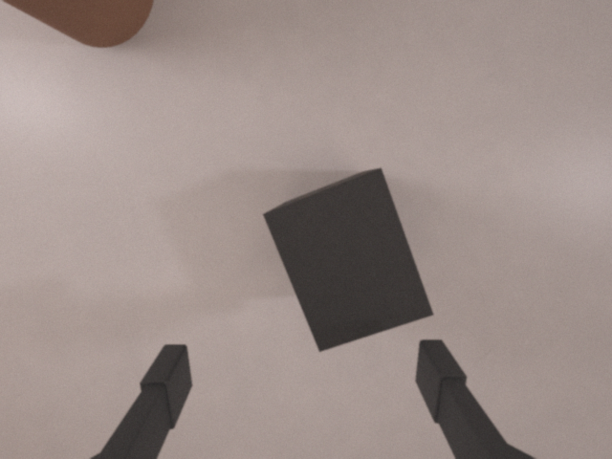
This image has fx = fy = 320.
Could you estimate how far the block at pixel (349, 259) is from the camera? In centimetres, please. 15.4
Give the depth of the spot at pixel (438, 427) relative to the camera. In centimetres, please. 25.5
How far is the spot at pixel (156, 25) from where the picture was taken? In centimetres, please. 22.3
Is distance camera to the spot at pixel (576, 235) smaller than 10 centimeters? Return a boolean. False
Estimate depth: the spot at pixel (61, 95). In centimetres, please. 23.5
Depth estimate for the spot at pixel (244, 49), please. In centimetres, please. 22.1
